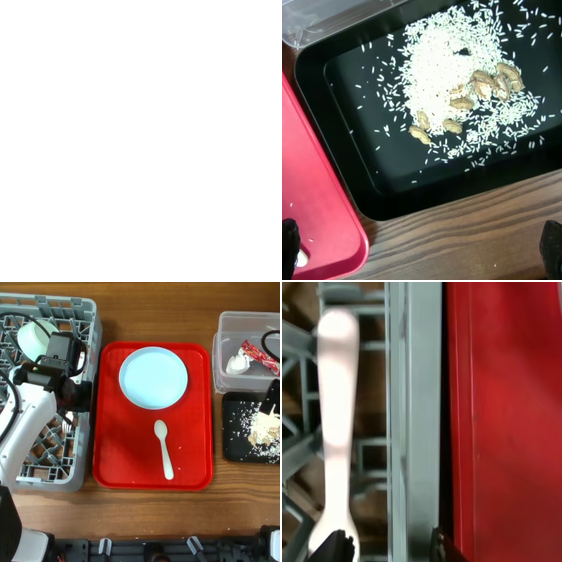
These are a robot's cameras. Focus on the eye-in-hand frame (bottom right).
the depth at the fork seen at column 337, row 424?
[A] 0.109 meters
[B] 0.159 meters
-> B
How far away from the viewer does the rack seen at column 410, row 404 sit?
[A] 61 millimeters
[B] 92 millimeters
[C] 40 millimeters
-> B
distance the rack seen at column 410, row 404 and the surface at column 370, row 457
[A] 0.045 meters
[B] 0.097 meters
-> B
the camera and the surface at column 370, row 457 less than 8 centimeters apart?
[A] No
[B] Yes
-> A
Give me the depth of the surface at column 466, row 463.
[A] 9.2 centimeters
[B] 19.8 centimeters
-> B
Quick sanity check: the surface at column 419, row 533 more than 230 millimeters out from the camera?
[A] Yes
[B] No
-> B
